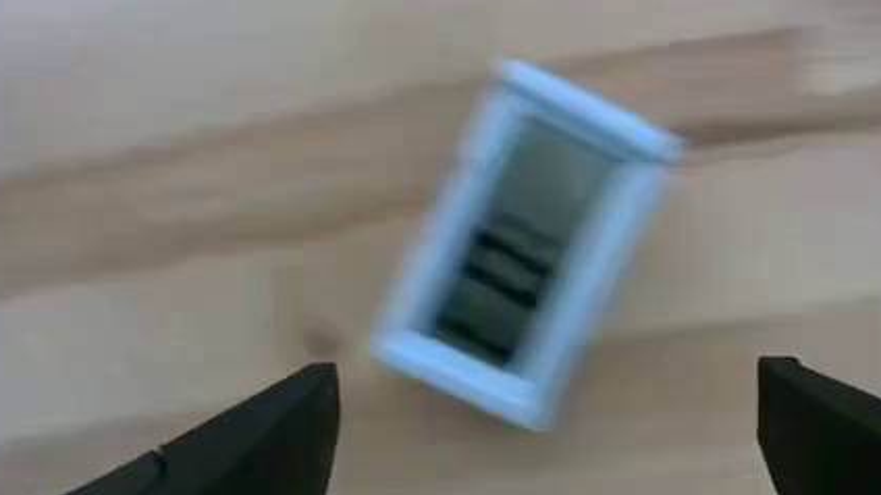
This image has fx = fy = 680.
1. how much the gripper must go left-right, up-down and front-back for touching the small clock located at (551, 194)?
(A) 0 centimetres to the left, 2 centimetres down and 4 centimetres forward
(B) 0 centimetres to the left, 2 centimetres up and 4 centimetres forward
B
